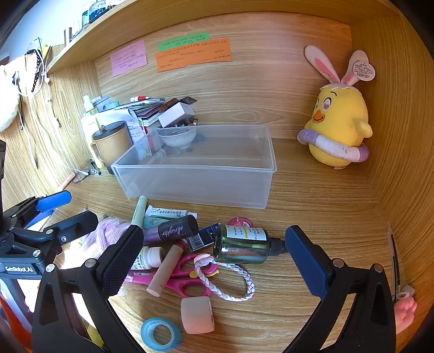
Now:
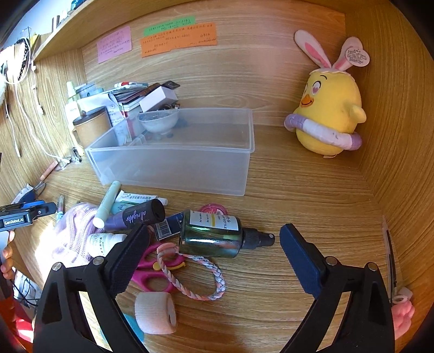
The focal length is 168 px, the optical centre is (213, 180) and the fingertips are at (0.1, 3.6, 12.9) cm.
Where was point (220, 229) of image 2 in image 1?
[252, 240]
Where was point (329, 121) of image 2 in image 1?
[340, 136]
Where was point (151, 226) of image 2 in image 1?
[185, 239]
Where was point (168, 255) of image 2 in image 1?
[204, 264]
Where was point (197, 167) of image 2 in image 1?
[224, 185]
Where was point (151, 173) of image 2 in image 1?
[177, 189]
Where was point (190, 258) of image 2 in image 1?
[223, 265]
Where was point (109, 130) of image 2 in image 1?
[132, 147]
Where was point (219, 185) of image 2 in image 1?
[243, 199]
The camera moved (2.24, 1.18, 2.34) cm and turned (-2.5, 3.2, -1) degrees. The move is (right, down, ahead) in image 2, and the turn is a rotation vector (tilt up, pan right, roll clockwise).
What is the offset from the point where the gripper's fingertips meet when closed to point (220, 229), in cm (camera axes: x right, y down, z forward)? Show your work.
Same point in image 1: (252, 240)
Lens distortion: too large to triangulate
Depth ≈ 13.7 cm
Right of the camera ≈ 0.6 cm
Down from the camera ≈ 4.2 cm
From the fingertips = (right, down, depth) - fingertips = (0.6, 4.2, 13.7) - (0.1, 3.6, 12.9) = (0.5, 0.6, 0.8) cm
Would the fingertips close on that exact spot? maybe
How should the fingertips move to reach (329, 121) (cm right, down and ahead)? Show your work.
Same point in image 1: (340, 136)
Lens distortion: too large to triangulate
Depth ≈ 21.2 cm
Right of the camera ≈ 18.8 cm
Down from the camera ≈ -9.5 cm
From the fingertips = (right, down, depth) - fingertips = (18.8, -9.5, 21.2) - (0.1, 3.6, 12.9) = (18.7, -13.1, 8.3) cm
Would the fingertips close on that exact spot? no
